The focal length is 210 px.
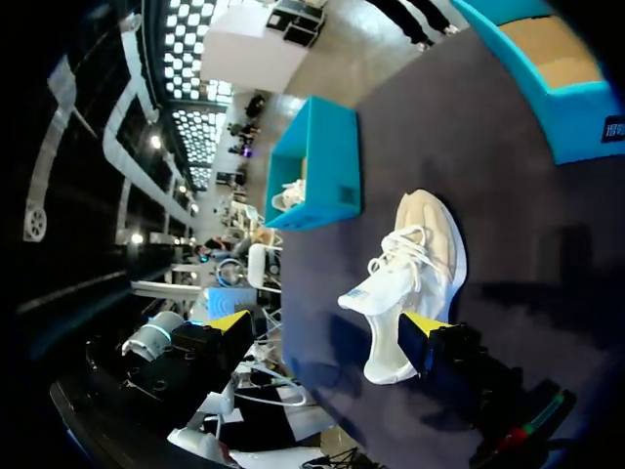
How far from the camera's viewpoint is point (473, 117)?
0.22m

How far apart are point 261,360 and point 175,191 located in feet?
21.71

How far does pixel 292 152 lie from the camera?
28.30 inches

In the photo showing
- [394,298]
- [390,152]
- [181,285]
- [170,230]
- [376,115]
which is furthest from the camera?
[170,230]

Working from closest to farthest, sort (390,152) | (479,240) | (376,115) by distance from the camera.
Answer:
(479,240) → (390,152) → (376,115)

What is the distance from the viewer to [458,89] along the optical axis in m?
0.23

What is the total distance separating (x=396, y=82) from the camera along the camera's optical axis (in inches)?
13.96

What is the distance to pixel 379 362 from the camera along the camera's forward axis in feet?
0.81

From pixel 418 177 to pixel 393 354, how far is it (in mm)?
292

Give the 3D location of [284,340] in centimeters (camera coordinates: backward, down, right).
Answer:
(-90.4, 48.8, -20.3)

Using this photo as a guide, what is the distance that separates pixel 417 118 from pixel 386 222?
22.1 cm

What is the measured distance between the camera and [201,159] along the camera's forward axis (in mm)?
6482

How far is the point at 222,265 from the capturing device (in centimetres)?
300.0

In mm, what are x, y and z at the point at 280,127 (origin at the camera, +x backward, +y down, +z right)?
(-4092, -2561, -1033)

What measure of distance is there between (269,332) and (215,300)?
1.00 m

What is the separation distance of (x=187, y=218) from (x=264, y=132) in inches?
165.24

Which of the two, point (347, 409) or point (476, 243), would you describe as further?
point (347, 409)

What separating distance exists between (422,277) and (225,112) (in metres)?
7.89

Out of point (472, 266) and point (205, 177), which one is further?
point (205, 177)

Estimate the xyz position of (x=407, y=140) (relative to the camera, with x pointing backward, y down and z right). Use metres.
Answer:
(-0.344, -0.195, 0.159)

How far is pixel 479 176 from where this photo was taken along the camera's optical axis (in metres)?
0.22

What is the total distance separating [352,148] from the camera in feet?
1.53

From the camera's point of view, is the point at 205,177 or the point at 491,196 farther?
the point at 205,177
